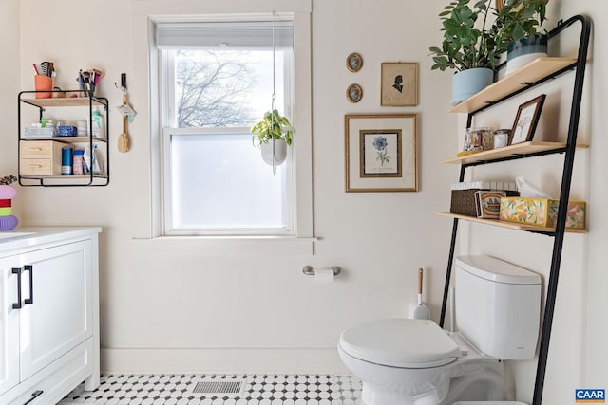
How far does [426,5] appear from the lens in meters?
1.93

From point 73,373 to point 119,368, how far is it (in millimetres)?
320

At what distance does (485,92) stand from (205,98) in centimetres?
152

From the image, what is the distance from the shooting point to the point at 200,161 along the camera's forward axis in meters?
2.10

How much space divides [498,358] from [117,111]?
7.37 feet

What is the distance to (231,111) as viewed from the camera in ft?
6.88

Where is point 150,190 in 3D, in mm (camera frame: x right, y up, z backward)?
(-883, 71, -1998)

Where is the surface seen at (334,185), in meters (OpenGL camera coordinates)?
(0.18, 0.10, -1.98)

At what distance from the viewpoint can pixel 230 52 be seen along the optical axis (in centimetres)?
209

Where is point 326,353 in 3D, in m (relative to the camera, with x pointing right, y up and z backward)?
(0.13, -0.86, -1.98)

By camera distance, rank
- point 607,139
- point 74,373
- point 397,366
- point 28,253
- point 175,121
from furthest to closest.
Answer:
point 175,121 > point 74,373 > point 28,253 > point 397,366 > point 607,139

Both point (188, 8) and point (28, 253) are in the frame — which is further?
point (188, 8)

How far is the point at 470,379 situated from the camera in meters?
1.42

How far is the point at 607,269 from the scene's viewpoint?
104 centimetres

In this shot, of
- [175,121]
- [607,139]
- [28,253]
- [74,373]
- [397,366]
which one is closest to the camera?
[607,139]

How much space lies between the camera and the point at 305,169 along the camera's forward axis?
196 centimetres

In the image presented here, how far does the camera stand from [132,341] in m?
2.02

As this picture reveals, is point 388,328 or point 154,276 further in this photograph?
point 154,276

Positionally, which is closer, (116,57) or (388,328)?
(388,328)

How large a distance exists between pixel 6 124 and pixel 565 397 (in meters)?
2.87

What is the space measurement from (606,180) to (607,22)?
1.55ft

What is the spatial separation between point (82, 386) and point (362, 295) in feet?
5.29

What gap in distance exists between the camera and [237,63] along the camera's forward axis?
2090 millimetres
